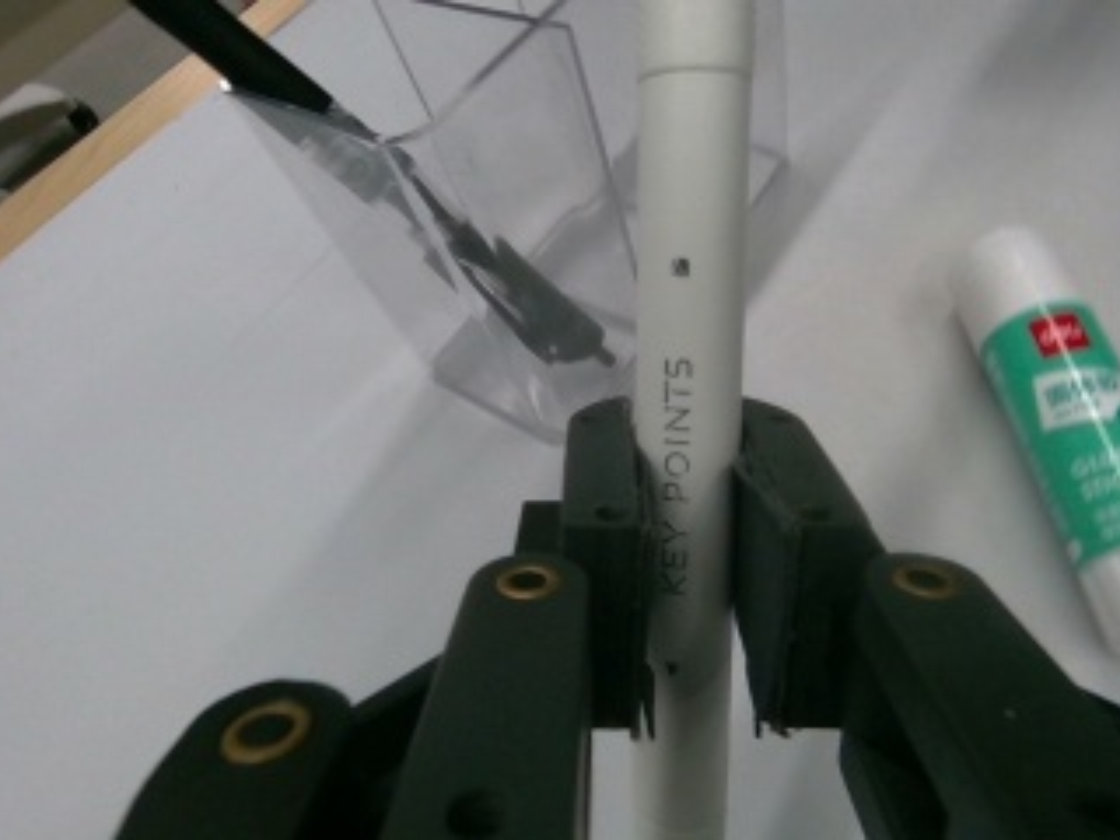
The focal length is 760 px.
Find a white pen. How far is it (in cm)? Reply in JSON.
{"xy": [691, 330], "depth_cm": 8.3}
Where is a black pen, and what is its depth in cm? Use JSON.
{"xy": [271, 61], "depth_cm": 15.0}
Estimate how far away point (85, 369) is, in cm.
27.5
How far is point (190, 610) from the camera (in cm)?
20.8
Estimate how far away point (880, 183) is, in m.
0.235
